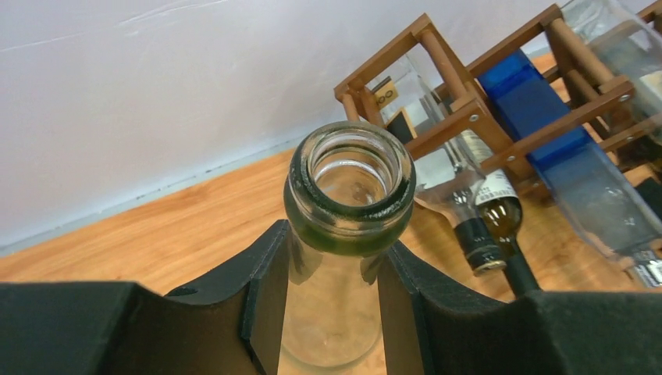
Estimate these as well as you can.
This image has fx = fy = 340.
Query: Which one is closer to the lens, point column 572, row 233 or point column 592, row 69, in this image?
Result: Point column 592, row 69 is closest.
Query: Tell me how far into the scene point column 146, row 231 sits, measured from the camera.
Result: That's 45.6cm.
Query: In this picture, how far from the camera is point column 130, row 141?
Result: Looks like 41.7cm.
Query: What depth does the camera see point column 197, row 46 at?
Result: Estimated at 36.7cm.
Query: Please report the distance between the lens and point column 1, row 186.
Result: 38.3cm from the camera.
